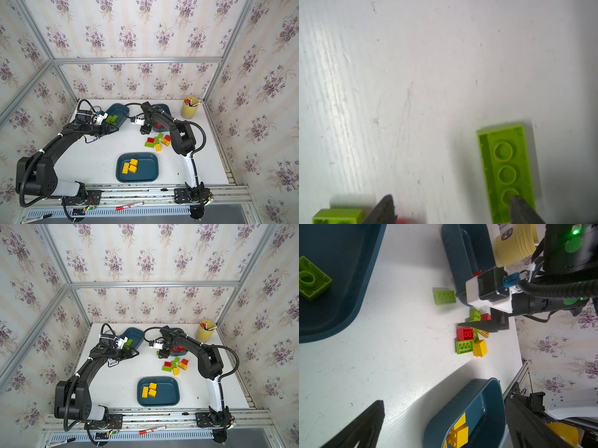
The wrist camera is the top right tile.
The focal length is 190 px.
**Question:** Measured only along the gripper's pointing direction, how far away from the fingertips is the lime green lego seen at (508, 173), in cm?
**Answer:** 3.3cm or so.

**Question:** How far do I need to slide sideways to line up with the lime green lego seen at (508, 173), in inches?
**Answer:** 1.7in right, more or less.

